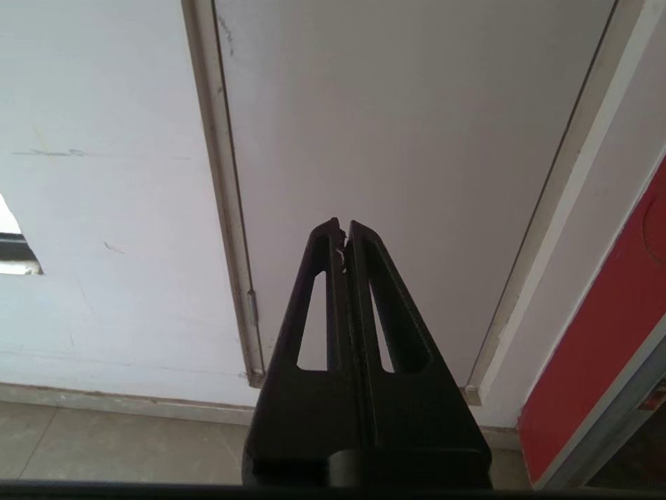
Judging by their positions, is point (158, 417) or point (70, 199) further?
point (158, 417)

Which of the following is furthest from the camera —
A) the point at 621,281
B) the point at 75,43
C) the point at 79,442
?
the point at 79,442

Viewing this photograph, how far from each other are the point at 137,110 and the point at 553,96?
1.957 feet

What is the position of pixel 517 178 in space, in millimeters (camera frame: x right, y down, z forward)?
(289, -114, 736)

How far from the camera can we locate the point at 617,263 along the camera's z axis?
0.744m

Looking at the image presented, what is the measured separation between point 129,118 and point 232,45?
0.192m

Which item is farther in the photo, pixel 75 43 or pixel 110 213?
pixel 110 213

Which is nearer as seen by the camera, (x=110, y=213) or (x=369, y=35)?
(x=369, y=35)

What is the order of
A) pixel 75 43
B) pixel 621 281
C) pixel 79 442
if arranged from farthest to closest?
pixel 79 442
pixel 621 281
pixel 75 43

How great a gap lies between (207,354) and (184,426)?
0.310 m

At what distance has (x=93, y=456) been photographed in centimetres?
113.8

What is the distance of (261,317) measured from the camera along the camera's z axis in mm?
997

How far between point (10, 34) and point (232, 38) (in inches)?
11.92

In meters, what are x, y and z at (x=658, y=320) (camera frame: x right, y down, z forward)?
(0.441, 0.096, 0.644)

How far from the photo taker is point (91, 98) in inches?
25.45

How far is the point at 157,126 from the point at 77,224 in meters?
0.281

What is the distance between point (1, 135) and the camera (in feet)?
2.275

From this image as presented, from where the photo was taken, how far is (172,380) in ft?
3.699

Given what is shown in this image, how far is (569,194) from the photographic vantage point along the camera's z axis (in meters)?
0.726

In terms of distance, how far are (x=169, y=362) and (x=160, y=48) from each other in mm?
743

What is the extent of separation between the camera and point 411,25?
60.0 centimetres

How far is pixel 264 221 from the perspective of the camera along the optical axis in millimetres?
821

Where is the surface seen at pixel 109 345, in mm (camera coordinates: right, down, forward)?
(-533, 227, 1044)
